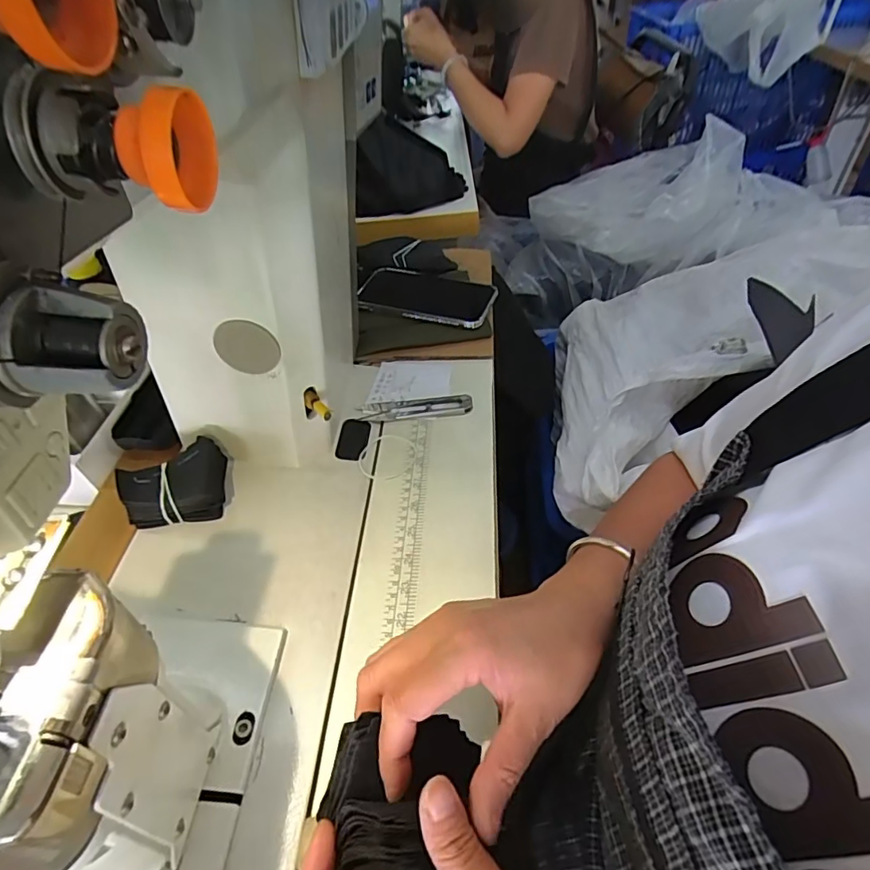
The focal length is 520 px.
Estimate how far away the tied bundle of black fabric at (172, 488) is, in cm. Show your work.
Edges: (115, 482), (227, 482)
Real size across the line of sight ~ 9.2 cm
Size in the image = 227 - 115 = 112 px
Distance from the camera = focal length * real size / size in the image = 520 * 9.2 / 112 = 42.7 cm
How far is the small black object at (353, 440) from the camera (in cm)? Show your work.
Edges: (358, 419), (347, 461)
Real size across the line of sight ~ 4.2 cm
Size in the image = sqrt((358 - 347)**2 + (461 - 419)**2) = 43 px
Distance from the camera = focal length * real size / size in the image = 520 * 4.2 / 43 = 50.8 cm
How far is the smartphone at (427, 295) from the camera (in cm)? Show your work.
Edges: (362, 284), (491, 309)
Real size across the line of sight ~ 16.0 cm
Size in the image = sqrt((491 - 362)**2 + (309 - 284)**2) = 131 px
Distance from the camera = focal length * real size / size in the image = 520 * 16.0 / 131 = 63.5 cm
